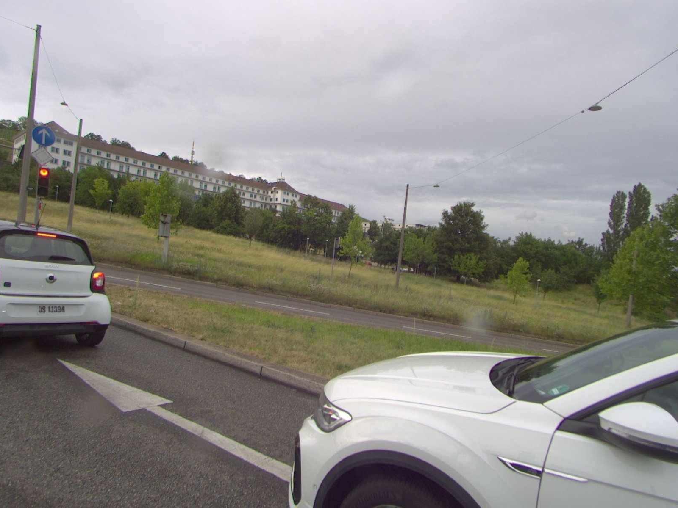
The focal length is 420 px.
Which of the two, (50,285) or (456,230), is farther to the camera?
(456,230)

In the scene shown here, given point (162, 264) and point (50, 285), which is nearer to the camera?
point (50, 285)

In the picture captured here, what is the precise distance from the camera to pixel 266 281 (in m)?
21.8

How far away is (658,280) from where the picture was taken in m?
26.8

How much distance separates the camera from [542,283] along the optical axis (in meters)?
70.8

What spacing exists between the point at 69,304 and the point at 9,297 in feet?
1.97

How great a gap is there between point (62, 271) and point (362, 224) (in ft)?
136

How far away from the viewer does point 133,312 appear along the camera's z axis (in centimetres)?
817

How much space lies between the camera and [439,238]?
7585cm

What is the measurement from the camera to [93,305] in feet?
17.7

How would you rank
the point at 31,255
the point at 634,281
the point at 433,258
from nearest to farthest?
the point at 31,255
the point at 634,281
the point at 433,258

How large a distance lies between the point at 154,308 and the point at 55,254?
3459mm

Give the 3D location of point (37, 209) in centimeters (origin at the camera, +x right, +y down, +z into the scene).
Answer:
(-4193, -598, 5832)

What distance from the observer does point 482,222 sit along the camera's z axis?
77.3 meters

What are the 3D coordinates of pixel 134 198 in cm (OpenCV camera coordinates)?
(-3617, -944, 7449)

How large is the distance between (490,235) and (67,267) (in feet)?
255

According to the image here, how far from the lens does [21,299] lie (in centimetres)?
473

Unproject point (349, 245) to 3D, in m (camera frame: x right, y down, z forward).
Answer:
(1.24, -0.93, 46.62)

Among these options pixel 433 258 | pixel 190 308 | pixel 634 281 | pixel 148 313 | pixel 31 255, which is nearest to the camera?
pixel 31 255

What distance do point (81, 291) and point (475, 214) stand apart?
76.7 metres

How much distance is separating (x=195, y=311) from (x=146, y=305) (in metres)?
1.16

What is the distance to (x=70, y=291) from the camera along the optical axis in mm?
5160

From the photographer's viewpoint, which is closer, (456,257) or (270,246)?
(456,257)
